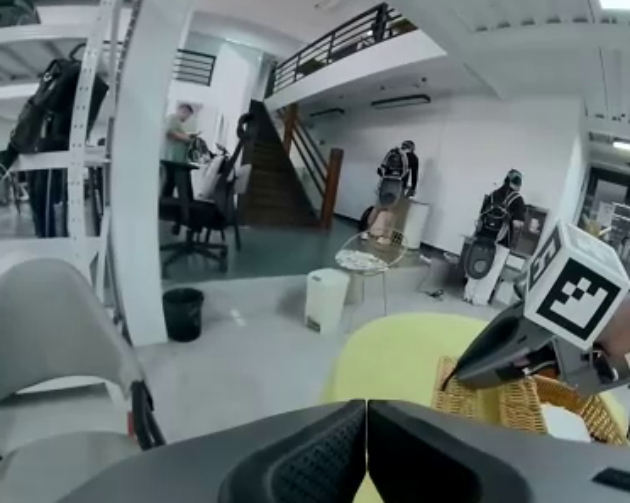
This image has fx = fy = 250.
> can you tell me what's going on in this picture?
it's a wide-angle view from a gripper in a bright workshop-like space, with a yellow round surface and wicker basket up close and a staircase, chairs and a person further back.
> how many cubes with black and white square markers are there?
there's one marker cube.
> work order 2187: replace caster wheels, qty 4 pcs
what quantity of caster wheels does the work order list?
4 pcs
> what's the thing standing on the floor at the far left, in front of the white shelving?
it's a grey chair.
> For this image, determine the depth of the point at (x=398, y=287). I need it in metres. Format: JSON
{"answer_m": 2.64}
